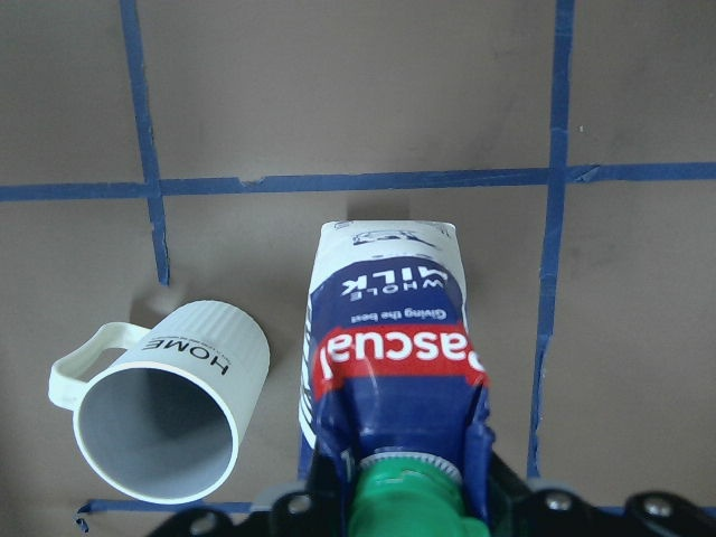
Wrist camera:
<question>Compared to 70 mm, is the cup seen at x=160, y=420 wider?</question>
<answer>Yes</answer>
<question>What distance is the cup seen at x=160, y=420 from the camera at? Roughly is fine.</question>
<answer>Close to 317 mm.</answer>
